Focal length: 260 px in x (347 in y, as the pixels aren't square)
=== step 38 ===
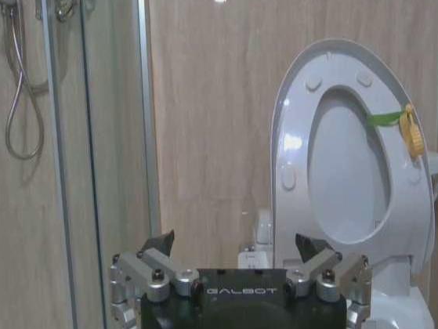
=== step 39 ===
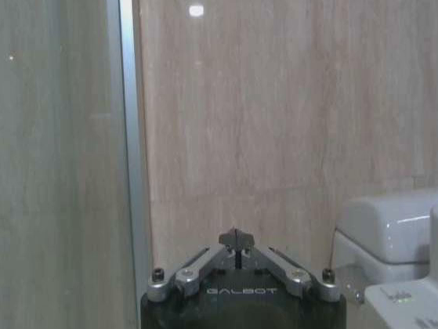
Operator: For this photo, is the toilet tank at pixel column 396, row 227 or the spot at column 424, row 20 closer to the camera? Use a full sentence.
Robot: The toilet tank at pixel column 396, row 227 is in front.
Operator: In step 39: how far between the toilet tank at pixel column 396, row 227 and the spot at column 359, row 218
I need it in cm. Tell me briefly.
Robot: Roughly 6.8 cm in a straight line.
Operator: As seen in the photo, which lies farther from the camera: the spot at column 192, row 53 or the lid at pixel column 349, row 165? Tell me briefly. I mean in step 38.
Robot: The spot at column 192, row 53 sits farther back.
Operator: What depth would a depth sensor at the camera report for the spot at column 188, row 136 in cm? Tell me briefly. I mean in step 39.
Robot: It's about 47.3 cm away.
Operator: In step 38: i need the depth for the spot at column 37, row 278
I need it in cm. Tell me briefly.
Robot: It's about 97.4 cm away.
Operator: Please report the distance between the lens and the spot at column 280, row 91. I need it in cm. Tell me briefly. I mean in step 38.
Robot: It's 62.9 cm away.
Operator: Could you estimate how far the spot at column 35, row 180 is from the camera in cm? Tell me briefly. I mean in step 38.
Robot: Estimated at 94.9 cm.
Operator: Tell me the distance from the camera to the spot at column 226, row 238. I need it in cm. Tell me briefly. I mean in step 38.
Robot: About 93.3 cm.
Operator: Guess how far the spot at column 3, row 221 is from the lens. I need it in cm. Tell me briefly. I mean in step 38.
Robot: 96.7 cm from the camera.
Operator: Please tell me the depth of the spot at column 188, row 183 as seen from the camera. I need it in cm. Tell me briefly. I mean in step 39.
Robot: About 47.2 cm from the camera.
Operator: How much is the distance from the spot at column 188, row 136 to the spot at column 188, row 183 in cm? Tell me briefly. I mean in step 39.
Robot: I get 6.4 cm.
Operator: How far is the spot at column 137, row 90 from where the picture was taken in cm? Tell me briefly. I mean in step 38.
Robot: Estimated at 87.8 cm.
